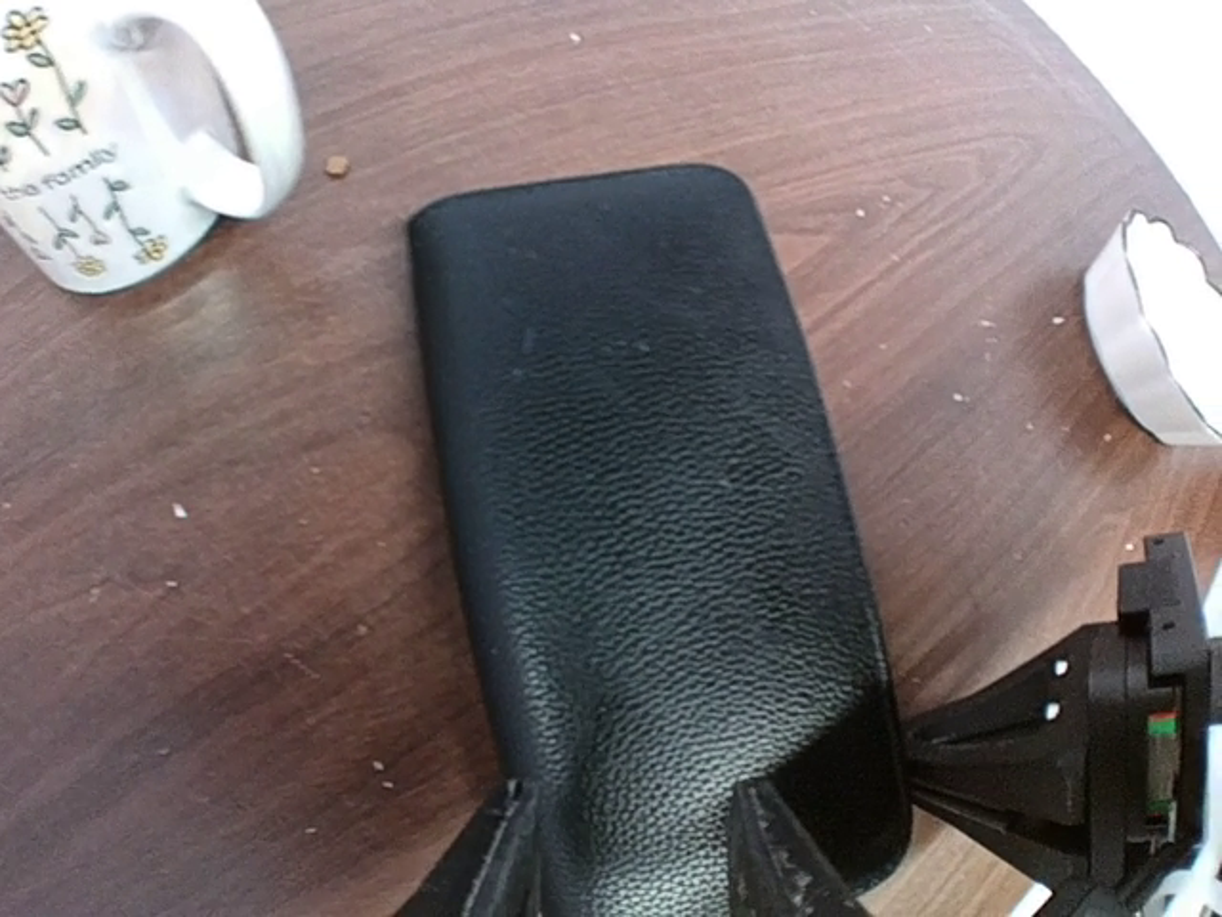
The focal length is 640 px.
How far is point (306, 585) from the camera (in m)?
0.163
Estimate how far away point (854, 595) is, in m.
0.155
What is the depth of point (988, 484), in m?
0.229
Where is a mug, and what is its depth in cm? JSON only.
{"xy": [125, 94], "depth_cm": 10.7}
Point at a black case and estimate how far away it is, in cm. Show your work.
Pixel: (669, 600)
Endpoints: (460, 584), (849, 503)
Size in pixels = √((849 - 460)² + (584 - 503)²) = 397 px
Actual size ≈ 10.1 cm
Distance from the camera = focal length × actual size / size in pixels = 640 × 10.1 / 397 = 16.3 cm
